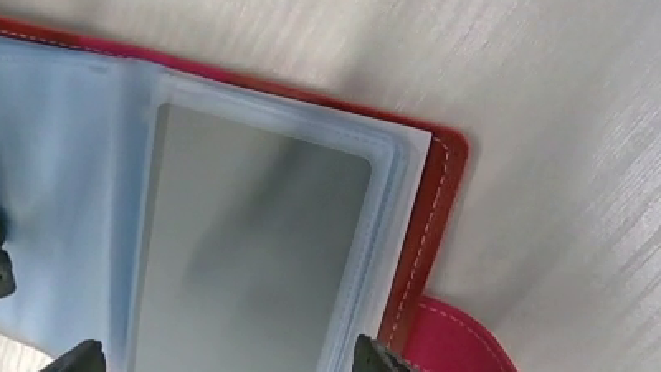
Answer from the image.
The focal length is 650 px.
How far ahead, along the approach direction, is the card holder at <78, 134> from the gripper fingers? 58 millimetres
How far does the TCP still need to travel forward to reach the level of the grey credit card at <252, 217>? 33 millimetres
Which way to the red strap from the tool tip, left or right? Right
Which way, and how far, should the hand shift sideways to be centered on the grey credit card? Right 5 millimetres
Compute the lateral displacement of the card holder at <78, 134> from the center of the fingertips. Left 41 millimetres
